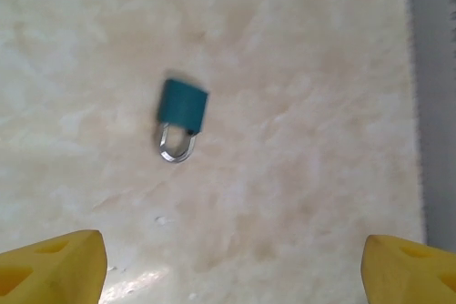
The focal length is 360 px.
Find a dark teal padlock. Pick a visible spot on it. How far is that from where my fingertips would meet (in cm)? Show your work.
Where the fingertips would meet: pixel (234, 251), depth ≈ 9.4 cm
Dark teal padlock: pixel (184, 101), depth ≈ 27.8 cm
Ahead = object depth - fingertip depth = 27.8 - 9.4 = 18.4 cm
Right of the fingertips ≈ -3.7 cm
Down from the fingertips ≈ -4.9 cm
Total distance = √(ahead² + right² + down²) = √(18.4² + (-3.7)² + (-4.9)²) = 19.4 cm
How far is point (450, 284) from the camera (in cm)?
7.0
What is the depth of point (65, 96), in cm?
23.7
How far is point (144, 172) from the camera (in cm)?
27.2
